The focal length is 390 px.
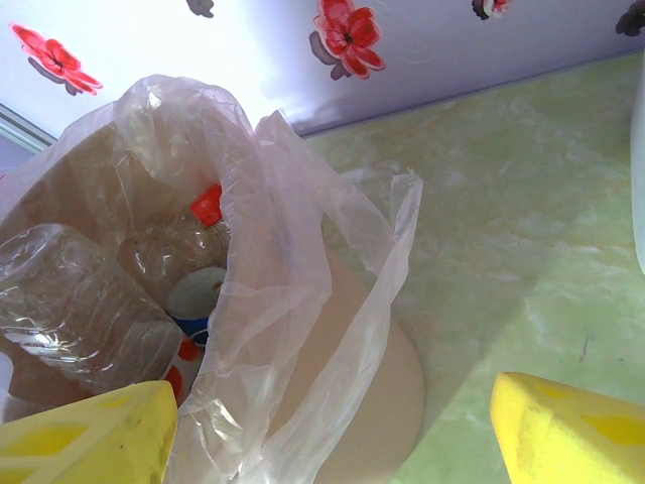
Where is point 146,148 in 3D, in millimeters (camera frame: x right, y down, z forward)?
(-102, -54, 224)

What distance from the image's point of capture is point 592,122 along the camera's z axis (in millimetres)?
390

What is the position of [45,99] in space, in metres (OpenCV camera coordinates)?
(-0.455, -0.233, 0.632)

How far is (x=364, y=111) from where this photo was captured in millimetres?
559

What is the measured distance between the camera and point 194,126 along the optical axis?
0.183 meters

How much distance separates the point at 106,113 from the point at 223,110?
0.318 ft

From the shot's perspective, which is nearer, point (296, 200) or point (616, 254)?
point (296, 200)

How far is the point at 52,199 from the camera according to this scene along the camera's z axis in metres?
0.252

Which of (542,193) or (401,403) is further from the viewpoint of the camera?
(542,193)

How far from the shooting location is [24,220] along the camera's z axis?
0.248 meters

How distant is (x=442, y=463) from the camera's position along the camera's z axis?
0.324 m

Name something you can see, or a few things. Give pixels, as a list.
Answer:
- clear plastic bag (302, 292)
- big crushed clear bottle (81, 313)

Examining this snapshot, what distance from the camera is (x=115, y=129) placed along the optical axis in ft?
0.740

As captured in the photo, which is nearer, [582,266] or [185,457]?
[185,457]

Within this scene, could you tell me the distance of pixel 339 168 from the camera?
20.85 inches

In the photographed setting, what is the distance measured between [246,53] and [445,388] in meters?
0.454

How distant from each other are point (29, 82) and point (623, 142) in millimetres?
791

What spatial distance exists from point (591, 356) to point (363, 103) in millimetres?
403
